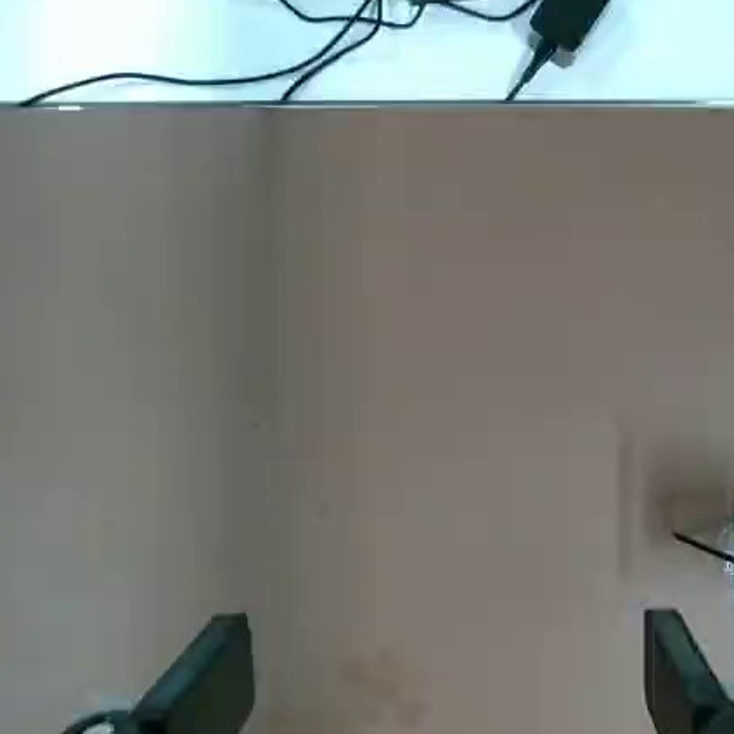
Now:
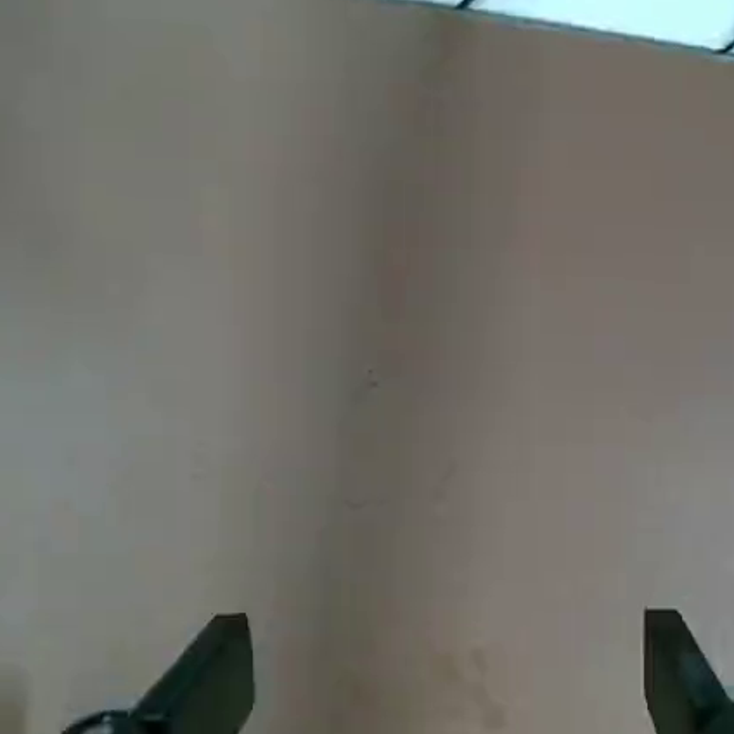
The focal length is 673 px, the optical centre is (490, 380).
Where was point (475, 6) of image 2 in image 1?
[294, 98]
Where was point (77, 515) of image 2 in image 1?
[2, 589]
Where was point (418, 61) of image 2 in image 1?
[253, 150]
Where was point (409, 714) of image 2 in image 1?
[331, 724]
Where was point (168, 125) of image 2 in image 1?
[48, 235]
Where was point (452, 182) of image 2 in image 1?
[296, 243]
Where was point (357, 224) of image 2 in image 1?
[220, 291]
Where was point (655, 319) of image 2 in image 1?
[489, 329]
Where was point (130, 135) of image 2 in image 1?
[16, 249]
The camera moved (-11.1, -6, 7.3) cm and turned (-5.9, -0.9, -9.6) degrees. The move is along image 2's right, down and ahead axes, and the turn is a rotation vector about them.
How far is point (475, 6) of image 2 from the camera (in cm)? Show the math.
In image 1: (294, 98)
Lens distortion: small
Corrected for the turn = (294, 98) rotated by (5.9, 0.9, 9.6) degrees = (353, -16)
Disparity in x = 353 - 475 = -122 px
Pixels from centre = 353 - 490 = -137 px
Depth = (focal length * move right - pixels from centre * move ahead) / disparity = (673 * (-11.1) - (-137) * 7.3) / (-122) = (-7470.3 - (-1000.1)) / (-122) = -6470.2 / (-122) = 53.0 cm
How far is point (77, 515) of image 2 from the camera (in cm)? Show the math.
In image 1: (2, 589)
Lens distortion: small
Corrected for the turn = (2, 589) rotated by (5.9, 0.9, 9.6) degrees = (6, 434)
Disparity in y = 434 - 515 = -81 px
Pixels from centre = 434 - 380 = 54 px
Depth = (focal length * move down - pixels from centre * move ahead) / disparity = (673 * (-6) - 54 * 7.3) / (-81) = (-4038 - 394.2) / (-81) = -4432.2 / (-81) = 54.7 cm
